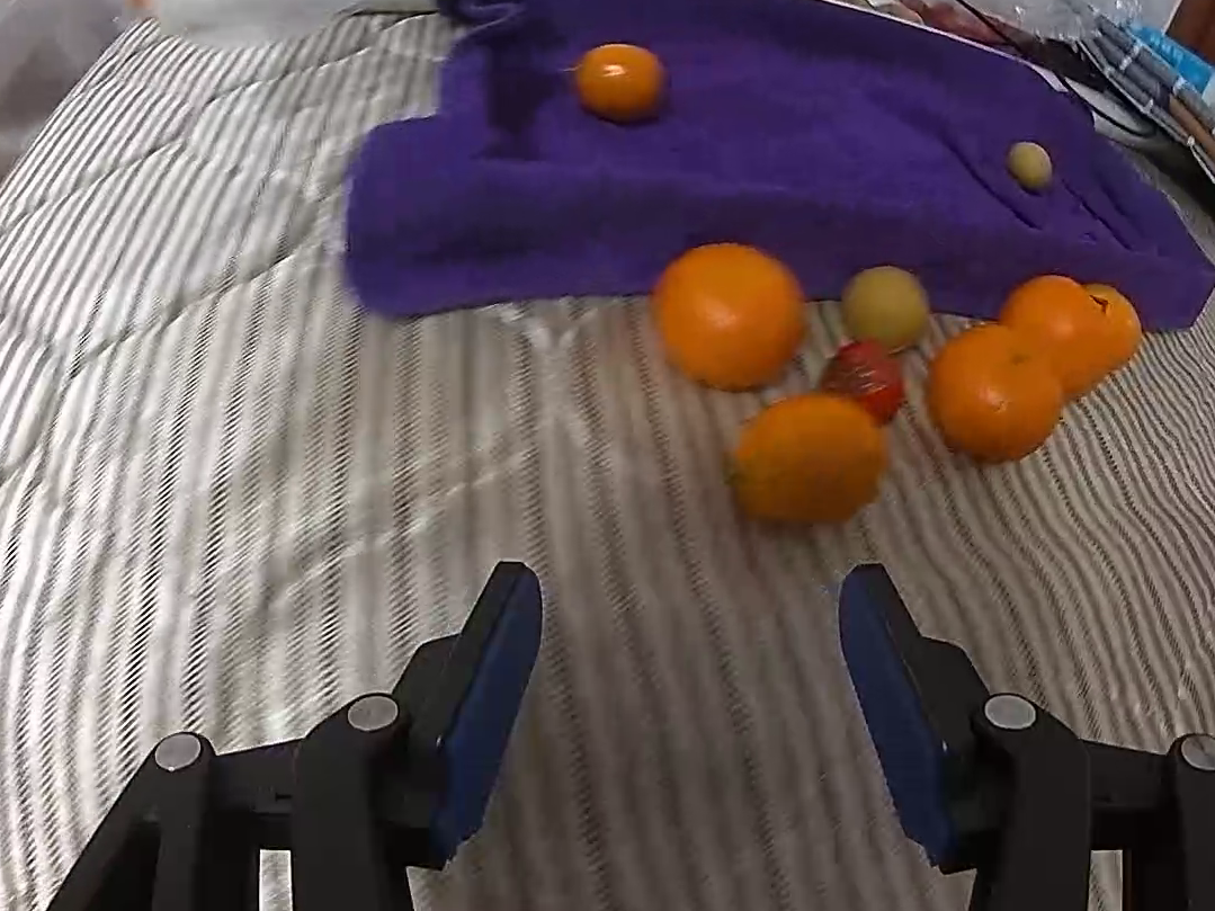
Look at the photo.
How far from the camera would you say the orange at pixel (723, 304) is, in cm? 17.2 centimeters.
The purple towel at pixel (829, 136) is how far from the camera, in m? 0.291 meters.
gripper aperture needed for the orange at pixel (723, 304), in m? 0.039 meters.
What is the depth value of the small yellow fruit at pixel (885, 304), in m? 0.201 meters.
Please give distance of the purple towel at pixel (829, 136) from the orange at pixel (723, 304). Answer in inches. 6.3 inches.
